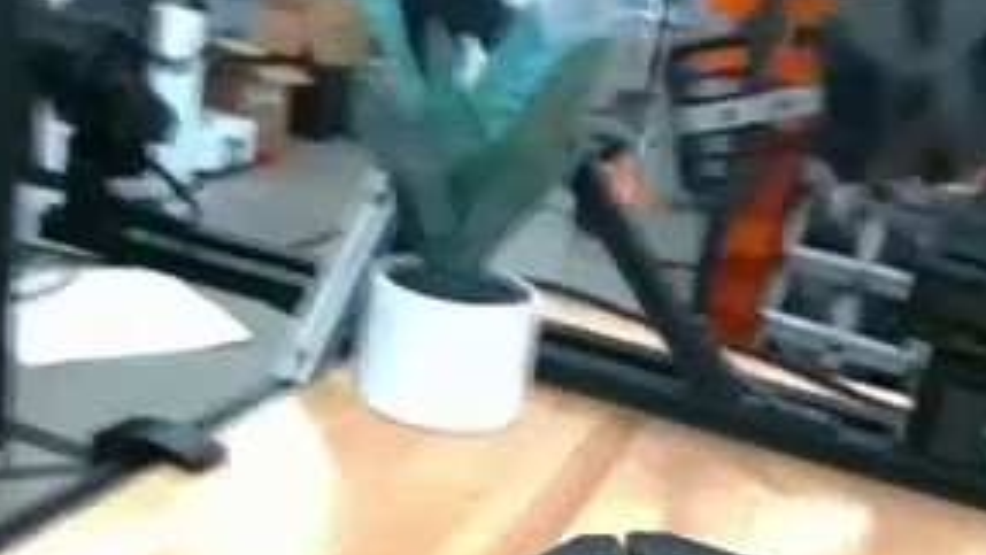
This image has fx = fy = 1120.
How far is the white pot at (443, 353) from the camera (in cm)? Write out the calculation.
Real size ~ 9.8 cm
Edges: (359, 334), (532, 365)
Size in pixels = sqrt((532 - 359)**2 + (365 - 334)**2) = 176 px
Depth = focal length * real size / size in pixels = 1120 * 9.8 / 176 = 62.4 cm
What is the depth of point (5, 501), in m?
0.464
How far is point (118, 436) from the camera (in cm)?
52.6
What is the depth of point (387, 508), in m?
0.521
